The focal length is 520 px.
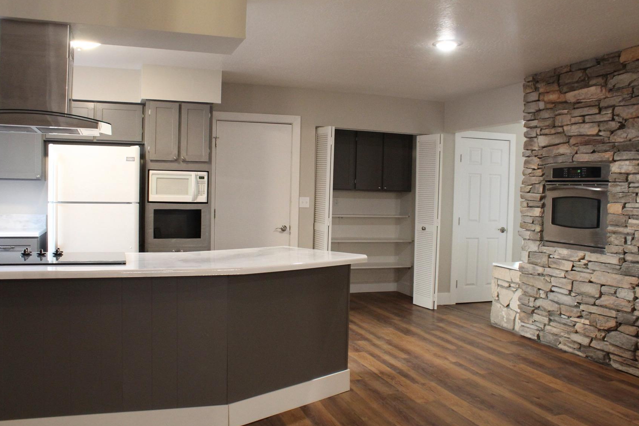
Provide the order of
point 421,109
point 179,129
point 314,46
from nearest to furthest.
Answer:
point 314,46
point 179,129
point 421,109

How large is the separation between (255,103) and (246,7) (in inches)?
94.4

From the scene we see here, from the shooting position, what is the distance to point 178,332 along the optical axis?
2697 millimetres

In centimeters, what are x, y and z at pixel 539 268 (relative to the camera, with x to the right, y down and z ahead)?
(196, 49, 464)

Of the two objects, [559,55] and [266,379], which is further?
[559,55]

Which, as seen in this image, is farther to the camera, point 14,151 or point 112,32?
point 14,151

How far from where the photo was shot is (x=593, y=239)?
416 cm

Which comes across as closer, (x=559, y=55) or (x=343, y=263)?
(x=343, y=263)

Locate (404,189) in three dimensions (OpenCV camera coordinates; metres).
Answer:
(1.09, -0.30, 6.65)

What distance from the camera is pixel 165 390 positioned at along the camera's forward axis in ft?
8.84

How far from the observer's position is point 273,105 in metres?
5.62

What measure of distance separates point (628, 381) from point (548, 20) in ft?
8.36

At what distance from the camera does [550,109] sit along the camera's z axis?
15.0 ft

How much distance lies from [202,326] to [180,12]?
167 centimetres

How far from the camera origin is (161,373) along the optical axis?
2683mm

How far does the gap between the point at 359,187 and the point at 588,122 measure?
280cm

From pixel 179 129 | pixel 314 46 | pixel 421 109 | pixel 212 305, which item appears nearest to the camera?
pixel 212 305

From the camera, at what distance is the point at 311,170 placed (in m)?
5.79

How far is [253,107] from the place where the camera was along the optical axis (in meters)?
5.53

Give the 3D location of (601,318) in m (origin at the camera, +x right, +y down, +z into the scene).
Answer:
(2.19, 0.81, 4.03)

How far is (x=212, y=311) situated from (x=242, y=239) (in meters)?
2.79

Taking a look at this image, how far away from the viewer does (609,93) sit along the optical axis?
4.04m

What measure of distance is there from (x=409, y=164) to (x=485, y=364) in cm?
326
